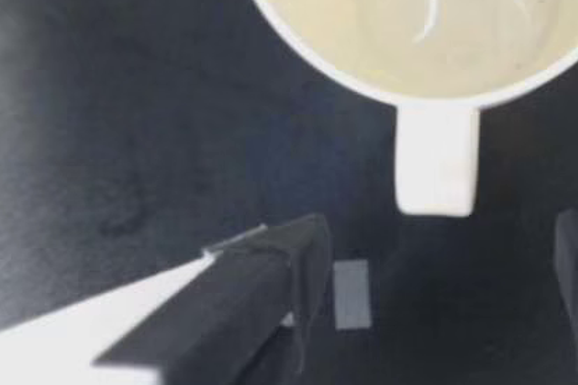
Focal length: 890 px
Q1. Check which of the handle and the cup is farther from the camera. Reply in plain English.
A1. The cup sits farther back.

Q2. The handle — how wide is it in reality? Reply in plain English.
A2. Around 1.6 cm, I'd say.

